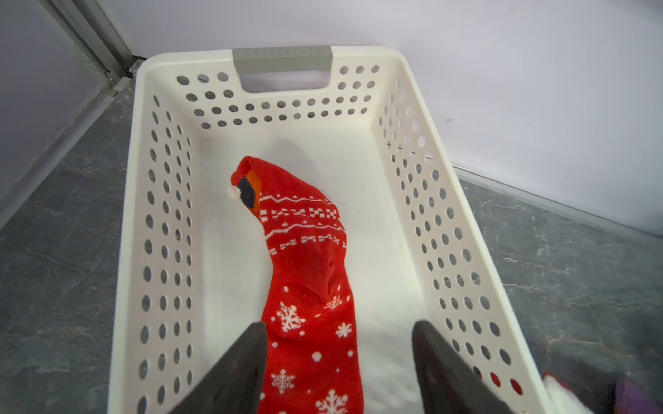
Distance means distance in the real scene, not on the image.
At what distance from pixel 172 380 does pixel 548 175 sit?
1.285 feet

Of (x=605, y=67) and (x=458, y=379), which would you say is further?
(x=605, y=67)

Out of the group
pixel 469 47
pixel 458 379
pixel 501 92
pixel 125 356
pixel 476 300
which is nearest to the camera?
pixel 458 379

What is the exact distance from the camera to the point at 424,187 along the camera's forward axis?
0.198 m

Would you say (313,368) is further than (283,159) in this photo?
No

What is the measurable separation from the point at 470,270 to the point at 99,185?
0.321 m

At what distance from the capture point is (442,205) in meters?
0.178

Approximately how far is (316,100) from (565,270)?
1.016 feet

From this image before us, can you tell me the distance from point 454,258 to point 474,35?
0.164m

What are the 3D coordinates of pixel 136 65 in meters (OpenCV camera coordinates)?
(-0.243, -0.159, 0.285)

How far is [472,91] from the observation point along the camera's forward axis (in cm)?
21.8

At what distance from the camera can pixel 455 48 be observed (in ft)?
0.635

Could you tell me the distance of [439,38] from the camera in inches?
7.50

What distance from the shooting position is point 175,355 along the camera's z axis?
14.5cm

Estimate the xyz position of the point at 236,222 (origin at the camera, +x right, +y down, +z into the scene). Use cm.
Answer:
(-9.0, 1.6, 21.3)

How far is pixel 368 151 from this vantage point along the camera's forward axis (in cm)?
25.9

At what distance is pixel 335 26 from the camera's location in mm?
204
